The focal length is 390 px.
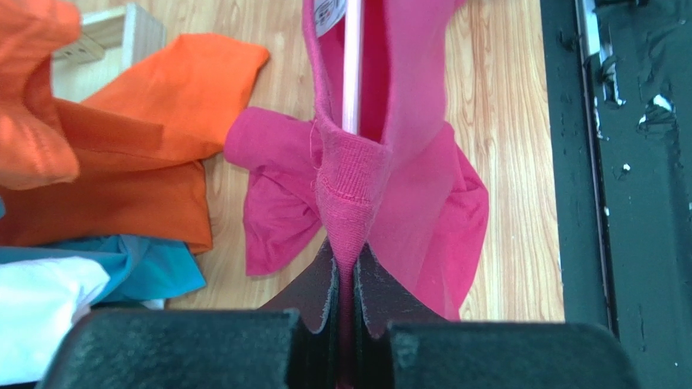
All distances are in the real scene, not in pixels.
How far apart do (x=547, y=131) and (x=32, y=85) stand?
15.97 inches

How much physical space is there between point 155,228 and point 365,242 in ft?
1.065

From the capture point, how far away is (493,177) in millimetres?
369

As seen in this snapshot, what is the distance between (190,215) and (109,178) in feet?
0.275

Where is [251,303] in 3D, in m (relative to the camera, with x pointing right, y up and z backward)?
(-0.100, -0.115, -0.406)

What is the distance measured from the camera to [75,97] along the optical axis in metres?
0.537

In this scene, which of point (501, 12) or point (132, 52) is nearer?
point (501, 12)

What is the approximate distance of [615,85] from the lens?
0.356 metres

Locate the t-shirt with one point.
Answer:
[411, 182]

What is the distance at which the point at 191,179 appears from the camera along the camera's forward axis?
430mm

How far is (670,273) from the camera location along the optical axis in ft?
1.025

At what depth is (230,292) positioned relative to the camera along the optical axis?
1.363ft

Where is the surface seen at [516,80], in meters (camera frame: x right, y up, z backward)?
(0.172, 0.115, -0.384)

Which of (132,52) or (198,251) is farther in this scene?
(132,52)

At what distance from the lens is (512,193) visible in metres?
0.362

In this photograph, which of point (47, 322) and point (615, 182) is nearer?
point (47, 322)

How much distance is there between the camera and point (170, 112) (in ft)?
1.463
